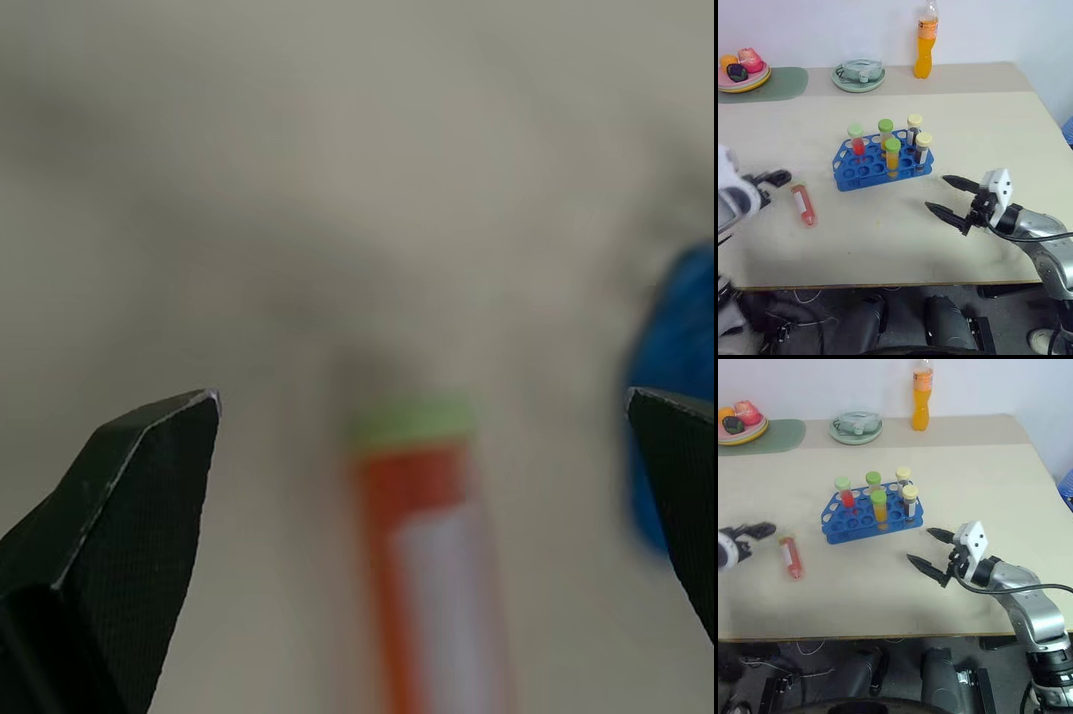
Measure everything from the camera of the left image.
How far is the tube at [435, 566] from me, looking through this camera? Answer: about 14.2 cm
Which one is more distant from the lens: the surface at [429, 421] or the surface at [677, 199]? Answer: the surface at [677, 199]
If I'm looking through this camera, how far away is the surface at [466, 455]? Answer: about 16.8 cm
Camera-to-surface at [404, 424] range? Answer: about 14.4 cm
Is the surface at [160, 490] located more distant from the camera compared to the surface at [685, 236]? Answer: nope
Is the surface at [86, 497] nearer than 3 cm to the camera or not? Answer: nope
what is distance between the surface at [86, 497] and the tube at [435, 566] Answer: about 9.8 cm
